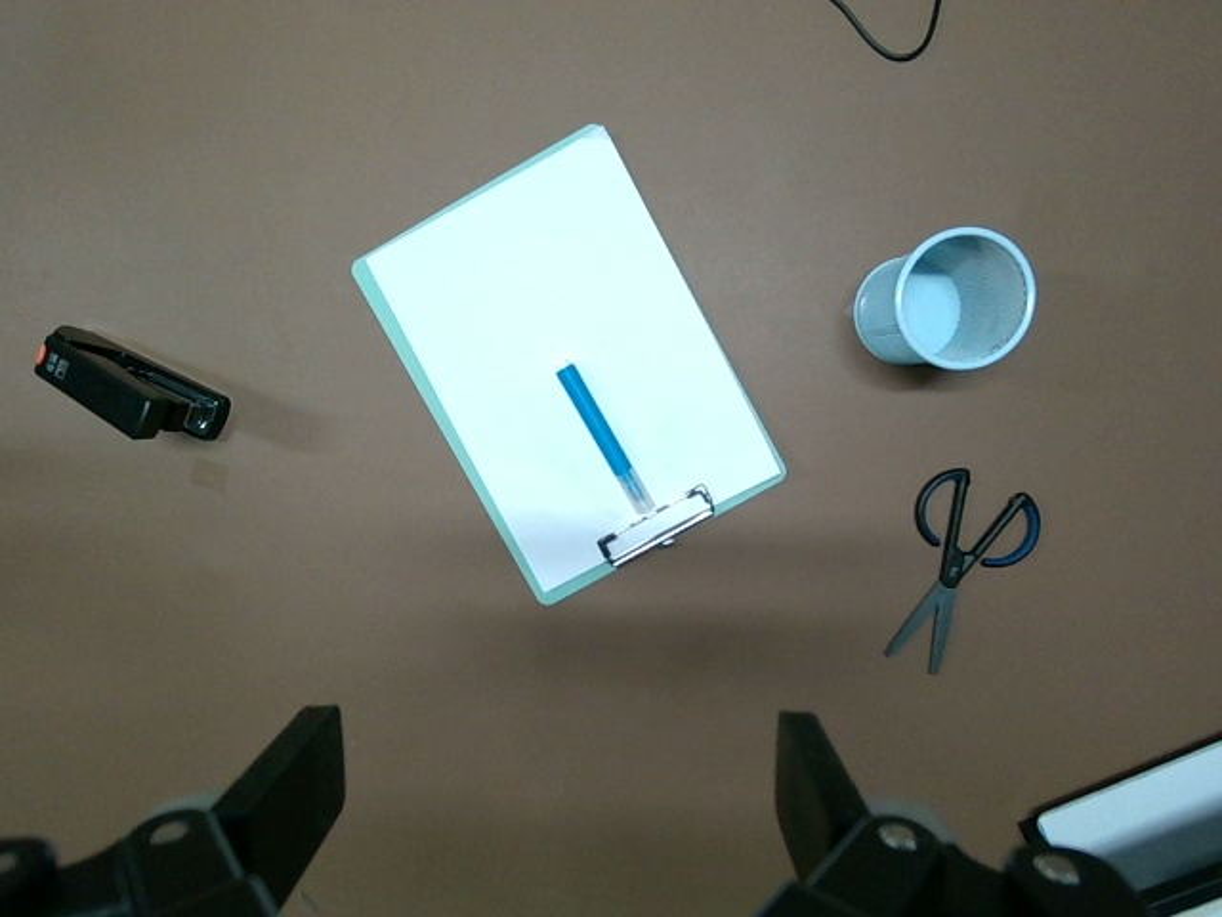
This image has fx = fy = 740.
The real-world width of the clipboard @ (545, 272) is close to 219 millimeters.
Measured end to end, the clipboard @ (545, 272) is approximately 310 millimeters.
The black stapler @ (134, 392) and the clipboard @ (545, 272) sit about 301 millimeters from each other.
